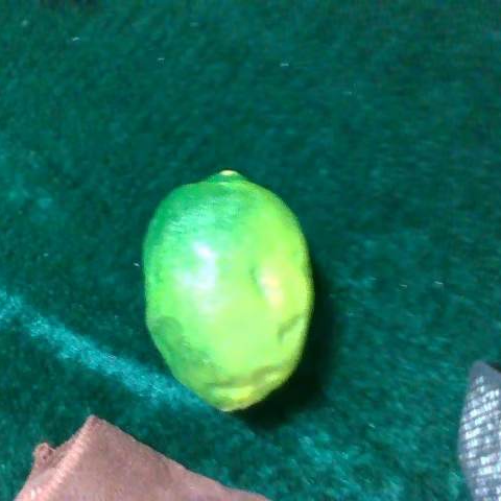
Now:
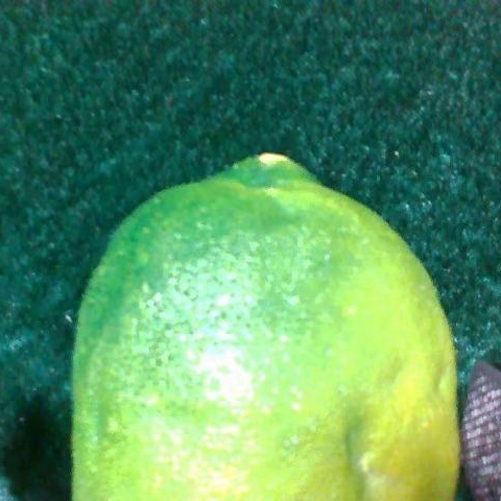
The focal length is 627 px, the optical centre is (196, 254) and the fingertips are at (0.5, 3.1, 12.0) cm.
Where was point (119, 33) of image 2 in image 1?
[154, 120]
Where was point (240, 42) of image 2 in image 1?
[215, 120]
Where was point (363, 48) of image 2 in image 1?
[277, 119]
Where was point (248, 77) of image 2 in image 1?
[221, 137]
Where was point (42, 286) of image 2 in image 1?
[121, 249]
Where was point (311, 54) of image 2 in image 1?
[252, 123]
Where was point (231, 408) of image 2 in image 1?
[205, 258]
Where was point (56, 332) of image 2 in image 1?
[130, 271]
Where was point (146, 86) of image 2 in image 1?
[169, 144]
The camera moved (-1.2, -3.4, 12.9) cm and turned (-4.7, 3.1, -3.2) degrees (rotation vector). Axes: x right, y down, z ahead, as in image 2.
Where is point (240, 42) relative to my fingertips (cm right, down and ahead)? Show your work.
Same point in image 1: (215, 120)
Lens distortion: small
Corrected for the turn = (215, 120) rotated by (4.7, -3.1, 3.2) degrees = (190, 66)
Parallax in x = 190 - 240 = -50 px
Pixels from centre = 190 - 196 = -6 px
Depth = (focal length * move right - pixels from centre * move ahead) / parallax = (627 * (-1.2) - (-6) * 12.9) / (-50) = (-752.4 - (-77.4)) / (-50) = -675 / (-50) = 13.5 cm
Right of the camera = (x - centre x) * depth / focal length = (240 - 196) * 13.5 / 627 = 0.9 cm
Down from the camera = (y - centre y) * depth / focal length = (42 - 254) * 13.5 / 627 = -4.6 cm
From the fingertips = (right, down, depth) - fingertips = (0.9, -4.6, 13.5) - (0.5, 3.1, 12.0) = (0.4, -7.7, 1.5) cm
Would the fingertips close on that exact spot? no
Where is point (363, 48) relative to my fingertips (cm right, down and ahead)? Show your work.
Same point in image 1: (277, 119)
Lens distortion: small
Corrected for the turn = (277, 119) rotated by (4.7, -3.1, 3.2) degrees = (253, 69)
Parallax in x = 253 - 363 = -110 px
Pixels from centre = 253 - 196 = 57 px
Depth = (focal length * move right - pixels from centre * move ahead) / parallax = (627 * (-1.2) - 57 * 12.9) / (-110) = (-752.4 - 735.3) / (-110) = -1487.7 / (-110) = 13.5 cm
Right of the camera = (x - centre x) * depth / focal length = (363 - 196) * 13.5 / 627 = 3.6 cm
Down from the camera = (y - centre y) * depth / focal length = (48 - 254) * 13.5 / 627 = -4.4 cm
From the fingertips = (right, down, depth) - fingertips = (3.6, -4.4, 13.5) - (0.5, 3.1, 12.0) = (3.1, -7.5, 1.5) cm
Would the fingertips close on that exact spot? no
